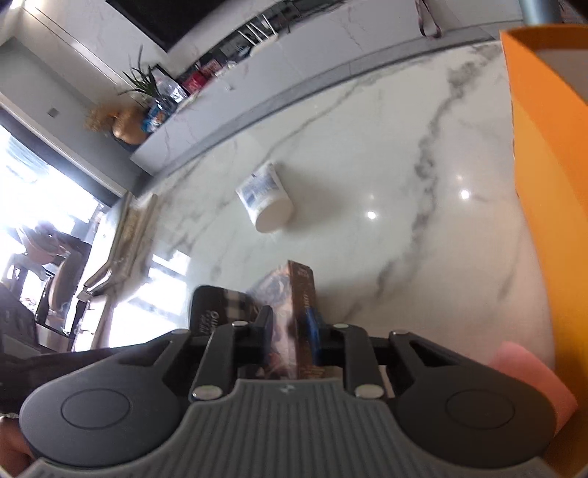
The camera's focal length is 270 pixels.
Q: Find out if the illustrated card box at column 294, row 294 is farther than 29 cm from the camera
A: No
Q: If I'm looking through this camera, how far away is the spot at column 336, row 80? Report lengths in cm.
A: Somewhere near 118.3 cm.
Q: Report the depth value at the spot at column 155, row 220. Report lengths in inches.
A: 19.5 in from the camera.
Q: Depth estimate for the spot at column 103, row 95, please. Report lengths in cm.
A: Roughly 176.0 cm from the viewpoint.
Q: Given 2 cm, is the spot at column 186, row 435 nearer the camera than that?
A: No
